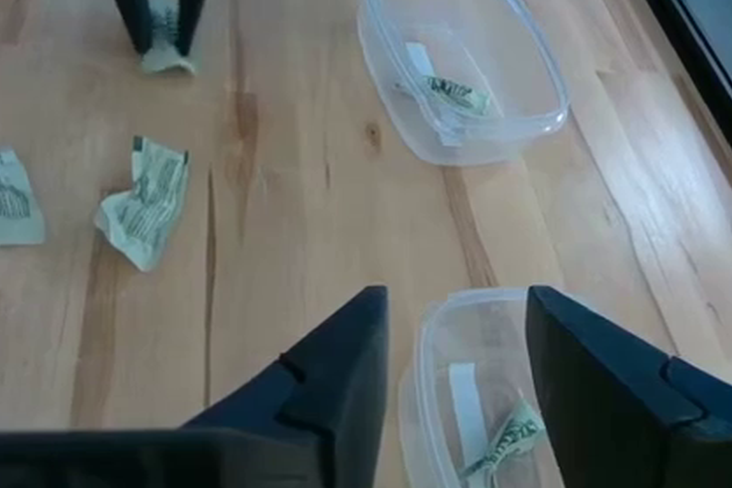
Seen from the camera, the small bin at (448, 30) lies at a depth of 15.0 inches.
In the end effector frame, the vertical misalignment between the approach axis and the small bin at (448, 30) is 1.5 inches up.
